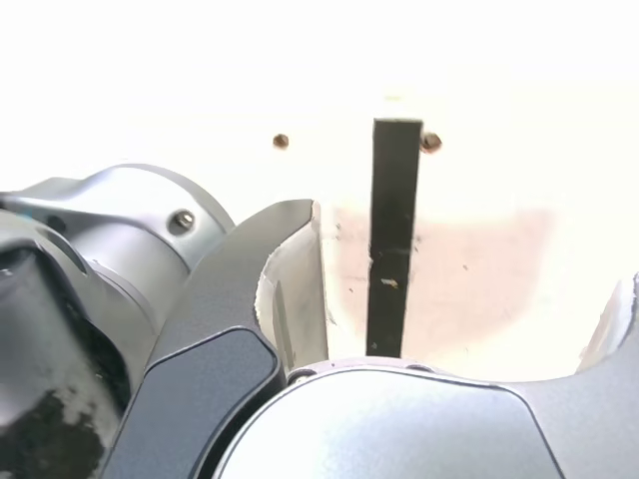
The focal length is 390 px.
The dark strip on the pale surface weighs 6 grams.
(1) From the camera, how far is the spot at 183,462 in cm? No need to be exact.
Solution: about 6 cm
(2) How far is the spot at 126,260 from me, looking through this camera in cm? No need to be exact.
Solution: about 16 cm
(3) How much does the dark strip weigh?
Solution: 6 grams
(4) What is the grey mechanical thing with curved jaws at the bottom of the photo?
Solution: A robot gripper
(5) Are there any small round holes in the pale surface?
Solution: Yes, there are
(6) Estimate the distance from the camera to the strip seen at 395,239. [cm] No need to be exact.
Solution: about 19 cm
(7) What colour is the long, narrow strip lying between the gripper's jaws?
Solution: Black
(8) distance from camera to the spot at 181,97 in cm? No need to be exact.
Solution: about 17 cm
